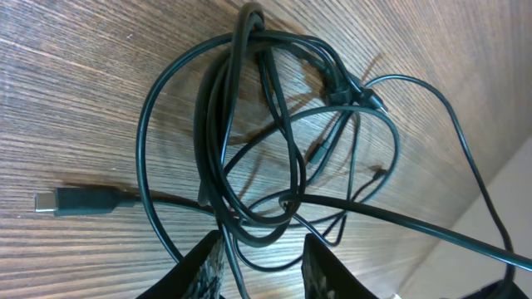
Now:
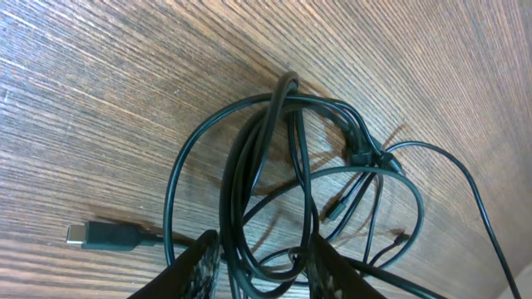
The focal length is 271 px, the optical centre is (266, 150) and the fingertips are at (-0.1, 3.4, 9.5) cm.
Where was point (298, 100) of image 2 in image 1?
[266, 37]
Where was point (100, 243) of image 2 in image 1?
[75, 209]
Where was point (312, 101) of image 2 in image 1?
[282, 39]
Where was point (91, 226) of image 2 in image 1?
[60, 193]
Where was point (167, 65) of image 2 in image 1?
[112, 3]
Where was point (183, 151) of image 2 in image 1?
[148, 104]
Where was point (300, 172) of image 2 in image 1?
[278, 118]
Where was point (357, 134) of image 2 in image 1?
[334, 72]
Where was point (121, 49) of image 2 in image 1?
out of view
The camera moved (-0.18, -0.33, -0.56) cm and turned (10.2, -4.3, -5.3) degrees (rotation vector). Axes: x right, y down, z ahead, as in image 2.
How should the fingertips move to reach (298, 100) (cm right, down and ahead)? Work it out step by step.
In image 1: (266, 37)
Lens distortion: small
With the camera's turn undone = (266, 37) rotated by (-10.2, 4.3, 5.3) degrees = (294, 91)
Parallax in y = 91 - 100 = -9 px, too small to triangulate
Estimated depth: about 14.0 cm
Right of the camera = (x - centre x) * depth / focal length = (298 - 266) * 14.0 / 271 = 1.7 cm
Down from the camera = (y - centre y) * depth / focal length = (100 - 150) * 14.0 / 271 = -2.6 cm
From the fingertips = (right, down, depth) - fingertips = (1.7, -2.6, 14.0) - (-0.1, 3.4, 9.5) = (1.8, -6.0, 4.5) cm
Is that point where the fingertips would close? no
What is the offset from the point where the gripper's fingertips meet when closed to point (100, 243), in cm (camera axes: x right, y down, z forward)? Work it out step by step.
In image 1: (75, 209)
Lens distortion: small, but the parallax is too slight for a reliable depth
Estimated depth: about 11.8 cm
Right of the camera = (x - centre x) * depth / focal length = (100 - 266) * 11.8 / 271 = -7.2 cm
Down from the camera = (y - centre y) * depth / focal length = (243 - 150) * 11.8 / 271 = 4.0 cm
From the fingertips = (right, down, depth) - fingertips = (-7.2, 4.0, 11.8) - (-0.1, 3.4, 9.5) = (-7.1, 0.6, 2.3) cm
Is that point where the fingertips would close? no
